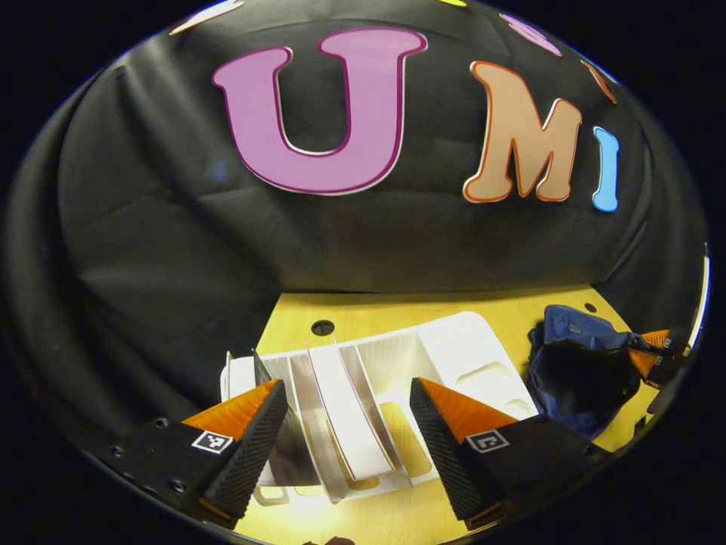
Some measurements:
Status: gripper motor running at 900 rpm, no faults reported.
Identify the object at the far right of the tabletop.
It is a dark blue fabric bag or pouch with an open top.
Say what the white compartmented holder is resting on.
The white holder is on a yellowish wooden tabletop.
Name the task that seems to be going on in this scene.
Handling thin, book-like items in a rack
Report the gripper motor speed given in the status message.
900 rpm
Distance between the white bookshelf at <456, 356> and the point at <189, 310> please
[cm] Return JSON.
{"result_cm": 52.6}
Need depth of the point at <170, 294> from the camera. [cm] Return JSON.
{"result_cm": 40.1}
